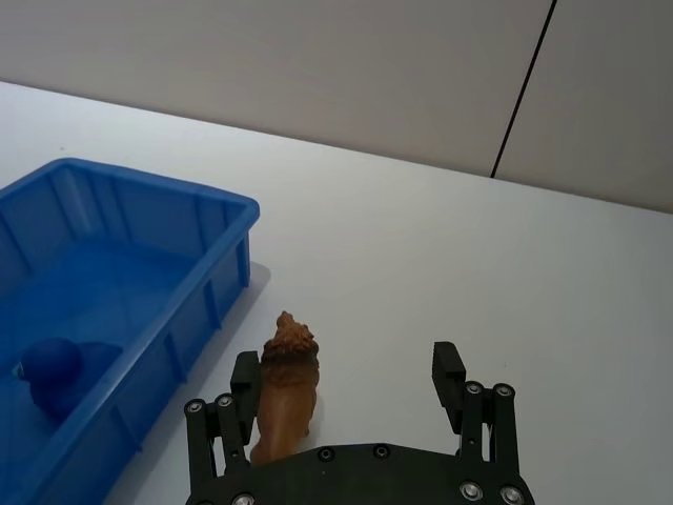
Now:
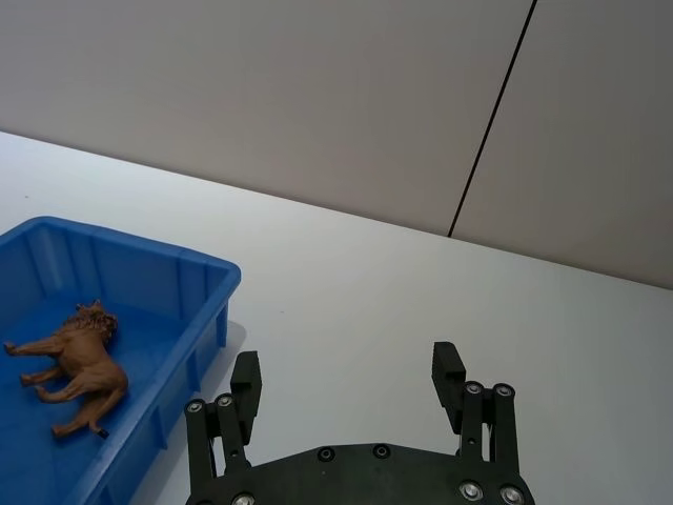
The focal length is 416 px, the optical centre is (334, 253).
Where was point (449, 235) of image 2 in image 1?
[492, 175]
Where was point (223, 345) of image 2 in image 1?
[246, 285]
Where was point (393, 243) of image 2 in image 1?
[428, 184]
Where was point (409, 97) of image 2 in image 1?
[444, 19]
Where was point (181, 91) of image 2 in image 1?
[202, 31]
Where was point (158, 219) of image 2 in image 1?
[184, 165]
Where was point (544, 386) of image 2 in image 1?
[591, 330]
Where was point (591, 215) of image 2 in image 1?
[656, 146]
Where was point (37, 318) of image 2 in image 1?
[67, 259]
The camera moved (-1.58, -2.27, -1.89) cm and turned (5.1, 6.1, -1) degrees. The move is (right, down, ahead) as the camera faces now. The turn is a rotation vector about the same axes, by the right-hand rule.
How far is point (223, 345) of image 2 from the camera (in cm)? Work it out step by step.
In image 1: (246, 285)
Lens distortion: small
Without the rotation = (246, 285) rotated by (-5.1, -6.1, 1) degrees = (196, 322)
Disparity in x = 196 − 223 = -27 px
Pixels from centre = 196 − 334 = -138 px
Depth = (focal length × move right − pixels from centre × move ahead) / disparity = (416 × (-1.58) − (-138) × (-1.89)) / (-27) = (-657.28 − 260.82) / (-27) = -918.1 / (-27) = 34.0 cm
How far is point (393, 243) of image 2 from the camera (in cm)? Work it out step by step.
In image 1: (428, 184)
Lens distortion: small
Without the rotation = (428, 184) rotated by (-5.1, -6.1, 1) degrees = (382, 224)
Disparity in y = 224 − 243 = -19 px
Pixels from centre = 224 − 253 = -29 px
Depth = (focal length × move down − pixels from centre × move ahead) / disparity = (416 × (-2.27) − (-29) × (-1.89)) / (-19) = (-944.32 − 54.81) / (-19) = -999.13 / (-19) = 52.6 cm
